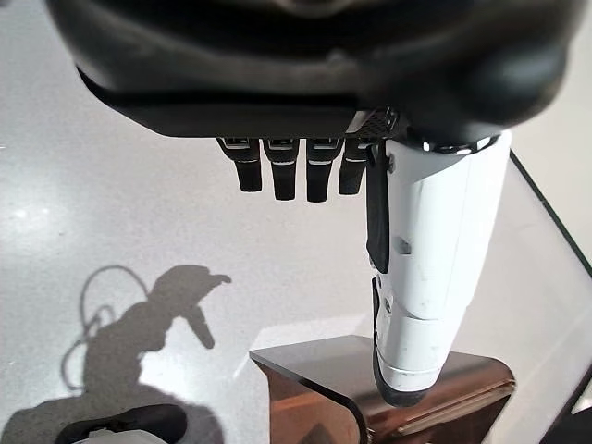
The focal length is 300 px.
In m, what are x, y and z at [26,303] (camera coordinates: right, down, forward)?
(-0.449, 0.140, 0.483)

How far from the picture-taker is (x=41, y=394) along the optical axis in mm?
447

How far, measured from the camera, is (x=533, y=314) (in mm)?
1058

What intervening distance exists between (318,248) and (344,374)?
40.3cm

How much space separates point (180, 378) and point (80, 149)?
1.650 ft

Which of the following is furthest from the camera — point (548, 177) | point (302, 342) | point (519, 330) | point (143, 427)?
point (548, 177)

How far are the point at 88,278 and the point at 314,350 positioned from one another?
427 mm

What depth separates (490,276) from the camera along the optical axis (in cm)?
104.5

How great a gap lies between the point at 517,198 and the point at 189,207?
1423 mm

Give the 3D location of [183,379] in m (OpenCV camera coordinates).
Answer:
(-0.212, 0.287, 0.530)

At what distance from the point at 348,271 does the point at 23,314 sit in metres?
0.640

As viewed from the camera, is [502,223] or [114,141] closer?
[114,141]

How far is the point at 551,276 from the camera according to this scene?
4.005 ft

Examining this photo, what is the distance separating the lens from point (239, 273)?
652mm

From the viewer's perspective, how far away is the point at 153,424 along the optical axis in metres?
0.459

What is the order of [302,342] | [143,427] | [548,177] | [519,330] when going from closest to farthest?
[143,427], [302,342], [519,330], [548,177]

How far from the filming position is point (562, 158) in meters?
1.337

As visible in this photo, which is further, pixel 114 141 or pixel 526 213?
pixel 526 213

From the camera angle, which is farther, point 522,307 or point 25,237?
point 522,307

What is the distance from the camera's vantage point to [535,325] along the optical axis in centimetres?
103.8

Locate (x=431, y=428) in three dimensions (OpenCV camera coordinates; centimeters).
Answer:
(13.7, 22.4, 31.6)

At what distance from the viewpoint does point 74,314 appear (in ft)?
1.651

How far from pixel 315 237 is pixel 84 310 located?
49.9cm
